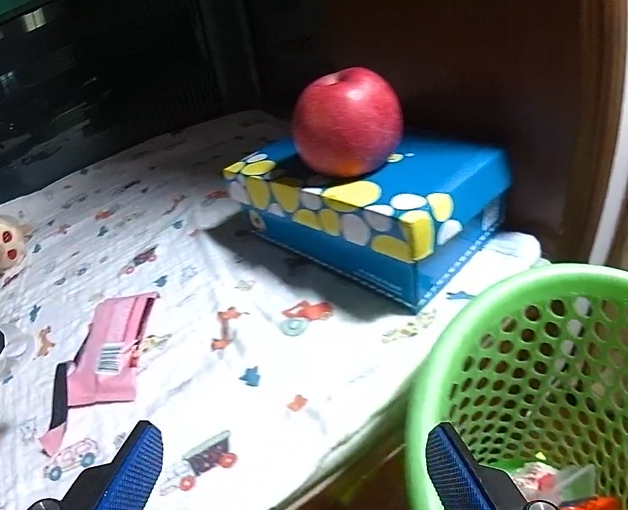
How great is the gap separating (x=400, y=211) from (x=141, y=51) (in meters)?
0.73

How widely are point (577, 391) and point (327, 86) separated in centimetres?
32.2

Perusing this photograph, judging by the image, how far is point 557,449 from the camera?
1.058 feet

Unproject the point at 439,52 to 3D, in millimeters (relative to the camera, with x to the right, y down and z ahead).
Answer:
(118, -194, 341)

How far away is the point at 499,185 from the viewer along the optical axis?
1.048 feet

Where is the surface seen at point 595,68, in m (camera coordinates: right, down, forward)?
(0.215, -0.153, 0.237)

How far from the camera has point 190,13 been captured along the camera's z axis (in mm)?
747

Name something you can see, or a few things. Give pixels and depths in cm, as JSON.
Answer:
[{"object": "blue tissue box", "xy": [378, 216], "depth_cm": 27.1}, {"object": "red apple", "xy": [348, 120], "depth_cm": 28.4}]

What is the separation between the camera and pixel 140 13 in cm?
68.3

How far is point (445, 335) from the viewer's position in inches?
8.49

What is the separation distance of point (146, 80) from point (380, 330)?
0.74 meters

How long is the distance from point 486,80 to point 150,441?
0.36 meters

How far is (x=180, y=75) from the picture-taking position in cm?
79.8

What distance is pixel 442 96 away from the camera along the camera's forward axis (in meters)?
0.36

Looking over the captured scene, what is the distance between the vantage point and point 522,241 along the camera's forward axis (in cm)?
33.6

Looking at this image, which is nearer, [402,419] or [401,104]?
[402,419]

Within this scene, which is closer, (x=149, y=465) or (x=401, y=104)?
(x=149, y=465)

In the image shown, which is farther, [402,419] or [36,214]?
[36,214]
